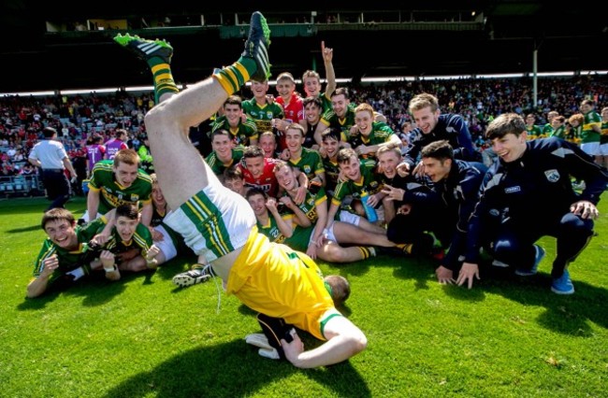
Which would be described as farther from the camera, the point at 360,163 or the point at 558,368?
the point at 360,163

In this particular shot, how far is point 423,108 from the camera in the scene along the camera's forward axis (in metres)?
4.53

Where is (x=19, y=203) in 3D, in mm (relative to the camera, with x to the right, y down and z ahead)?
(-11019, 163, 13867)

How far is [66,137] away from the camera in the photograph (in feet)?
69.8

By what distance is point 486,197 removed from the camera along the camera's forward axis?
357cm

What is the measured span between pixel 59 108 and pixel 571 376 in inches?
1163

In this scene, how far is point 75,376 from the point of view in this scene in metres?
2.47

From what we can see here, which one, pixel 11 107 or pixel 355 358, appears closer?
pixel 355 358

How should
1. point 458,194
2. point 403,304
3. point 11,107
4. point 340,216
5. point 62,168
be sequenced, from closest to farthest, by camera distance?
point 403,304 < point 458,194 < point 340,216 < point 62,168 < point 11,107

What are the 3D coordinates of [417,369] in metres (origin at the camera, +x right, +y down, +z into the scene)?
(0.74, 1.12, 2.35)

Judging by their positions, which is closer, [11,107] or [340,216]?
[340,216]

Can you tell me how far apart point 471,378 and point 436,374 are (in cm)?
21

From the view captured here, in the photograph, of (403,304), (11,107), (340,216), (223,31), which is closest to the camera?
(403,304)

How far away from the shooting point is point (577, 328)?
2744mm

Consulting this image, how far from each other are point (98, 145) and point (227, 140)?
28.4 feet

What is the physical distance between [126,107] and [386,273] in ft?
85.1

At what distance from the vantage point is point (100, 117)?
2372 cm

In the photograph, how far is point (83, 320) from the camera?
3.29 meters

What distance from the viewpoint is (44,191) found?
15.8 meters

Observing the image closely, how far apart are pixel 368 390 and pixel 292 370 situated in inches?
20.7

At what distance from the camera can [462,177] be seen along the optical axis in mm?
3855

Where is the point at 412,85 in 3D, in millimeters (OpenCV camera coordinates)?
(8590, -9037, 28500)

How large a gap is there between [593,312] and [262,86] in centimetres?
533
